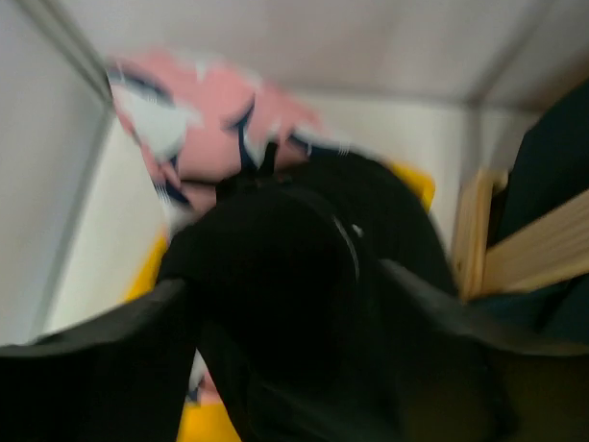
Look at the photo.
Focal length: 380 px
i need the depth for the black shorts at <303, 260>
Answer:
15.2 cm or so.
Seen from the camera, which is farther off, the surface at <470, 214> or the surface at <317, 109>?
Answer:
I think the surface at <317, 109>.
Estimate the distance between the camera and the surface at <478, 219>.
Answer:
Its depth is about 38.7 cm.
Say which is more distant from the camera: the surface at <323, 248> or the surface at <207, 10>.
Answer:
That would be the surface at <207, 10>.
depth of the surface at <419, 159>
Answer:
The camera is 46.1 cm from the surface at <419, 159>.
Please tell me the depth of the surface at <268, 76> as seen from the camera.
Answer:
Close to 49.6 cm.
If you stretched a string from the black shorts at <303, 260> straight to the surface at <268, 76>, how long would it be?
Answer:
Best guess: 40.4 cm.
